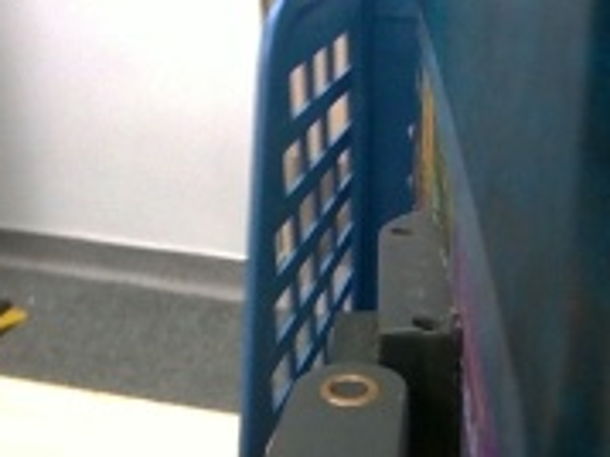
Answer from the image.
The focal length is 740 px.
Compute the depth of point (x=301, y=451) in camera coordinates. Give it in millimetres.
69 millimetres
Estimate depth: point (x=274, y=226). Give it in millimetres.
185 millimetres
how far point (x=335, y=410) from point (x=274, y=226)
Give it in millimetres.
112 millimetres
